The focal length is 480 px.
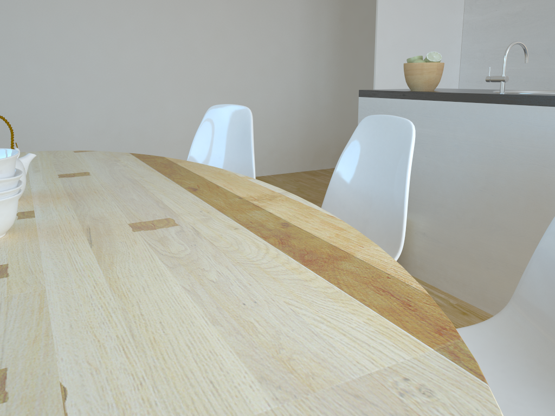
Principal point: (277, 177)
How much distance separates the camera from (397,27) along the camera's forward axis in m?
3.89

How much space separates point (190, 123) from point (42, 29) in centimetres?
146

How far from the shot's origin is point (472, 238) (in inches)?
84.4

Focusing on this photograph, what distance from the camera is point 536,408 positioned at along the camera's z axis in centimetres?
85

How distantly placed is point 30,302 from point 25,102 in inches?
149

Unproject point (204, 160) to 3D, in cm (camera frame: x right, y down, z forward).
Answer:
(-35, -8, 229)

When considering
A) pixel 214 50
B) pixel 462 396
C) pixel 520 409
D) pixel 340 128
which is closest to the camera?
pixel 462 396

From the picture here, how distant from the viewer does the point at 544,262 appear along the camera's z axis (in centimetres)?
101

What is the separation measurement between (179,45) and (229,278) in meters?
4.05

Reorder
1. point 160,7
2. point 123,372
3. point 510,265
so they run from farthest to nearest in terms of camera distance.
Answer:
point 160,7 > point 510,265 > point 123,372

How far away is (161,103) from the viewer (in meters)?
4.45

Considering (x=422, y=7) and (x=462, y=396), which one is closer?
(x=462, y=396)

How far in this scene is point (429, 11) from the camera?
4022mm

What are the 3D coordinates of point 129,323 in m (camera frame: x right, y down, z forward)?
(-0.18, 0.18, 0.59)

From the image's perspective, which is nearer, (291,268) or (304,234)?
(291,268)

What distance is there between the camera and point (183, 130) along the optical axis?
4.59m

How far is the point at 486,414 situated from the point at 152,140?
430 cm

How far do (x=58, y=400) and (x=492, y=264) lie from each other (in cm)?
198

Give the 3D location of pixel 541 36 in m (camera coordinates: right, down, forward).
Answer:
(1.99, -1.07, 3.61)

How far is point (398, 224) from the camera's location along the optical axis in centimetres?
141

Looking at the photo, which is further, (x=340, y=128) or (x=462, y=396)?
(x=340, y=128)

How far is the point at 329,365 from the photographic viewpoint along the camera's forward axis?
1.64 feet

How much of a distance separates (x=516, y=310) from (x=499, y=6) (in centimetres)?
355
